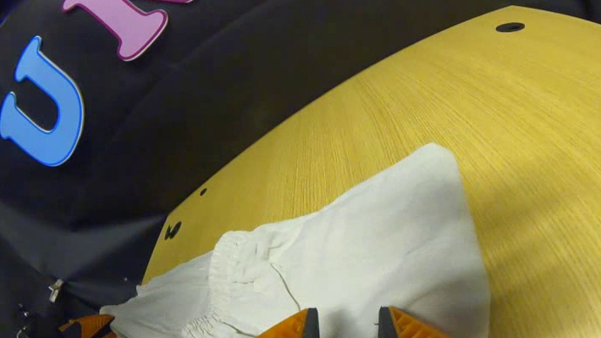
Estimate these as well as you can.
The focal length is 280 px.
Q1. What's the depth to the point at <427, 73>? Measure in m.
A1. Approximately 0.346 m

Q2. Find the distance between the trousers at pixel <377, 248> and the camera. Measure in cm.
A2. Approximately 17.9 cm

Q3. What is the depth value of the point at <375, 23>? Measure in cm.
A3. Approximately 41.8 cm

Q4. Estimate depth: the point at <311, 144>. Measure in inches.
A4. Approximately 16.4 in

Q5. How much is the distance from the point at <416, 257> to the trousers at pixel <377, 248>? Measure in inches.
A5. Approximately 1.3 in

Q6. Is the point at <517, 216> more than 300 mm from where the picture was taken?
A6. Nope

